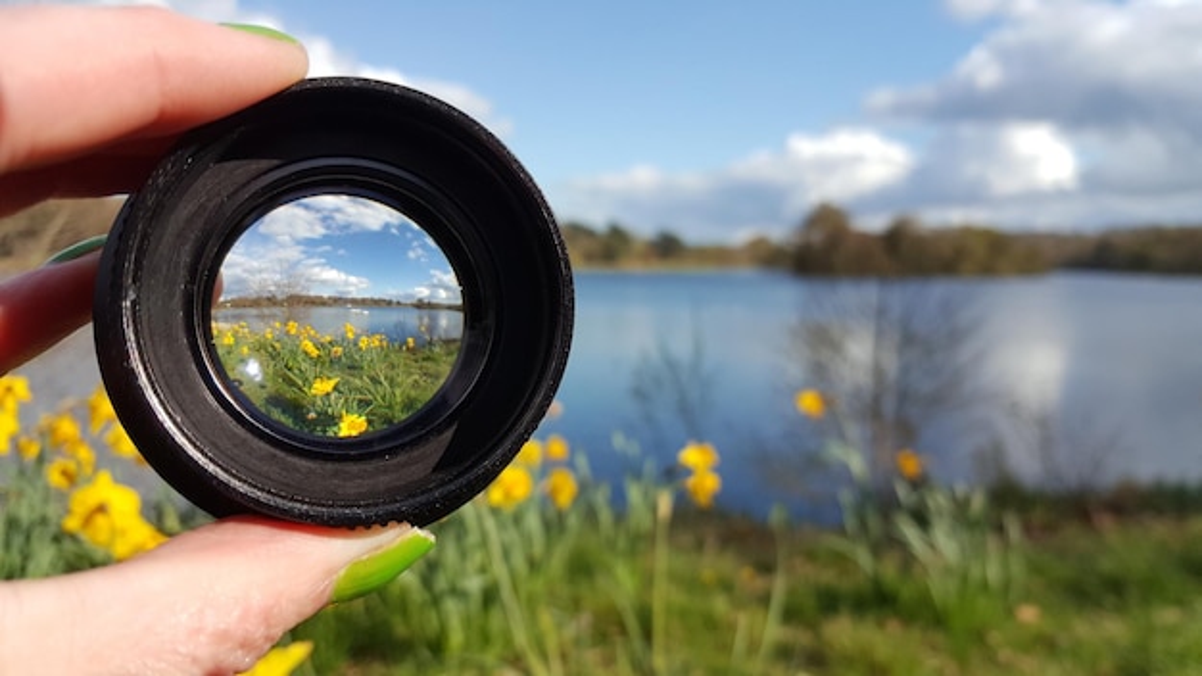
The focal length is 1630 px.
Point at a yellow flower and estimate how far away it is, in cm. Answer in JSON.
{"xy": [110, 517], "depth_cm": 129.8}
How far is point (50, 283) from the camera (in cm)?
87.2
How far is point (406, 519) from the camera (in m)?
0.790
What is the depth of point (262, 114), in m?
0.779
